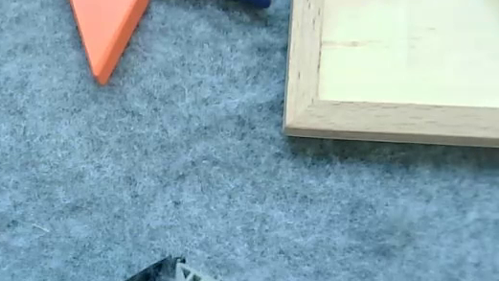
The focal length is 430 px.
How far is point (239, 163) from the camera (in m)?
0.137
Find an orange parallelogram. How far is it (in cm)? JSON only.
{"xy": [108, 4], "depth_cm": 13.8}
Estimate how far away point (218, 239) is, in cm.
13.5
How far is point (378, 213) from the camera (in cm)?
13.2
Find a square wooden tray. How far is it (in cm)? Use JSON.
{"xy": [394, 55], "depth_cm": 13.4}
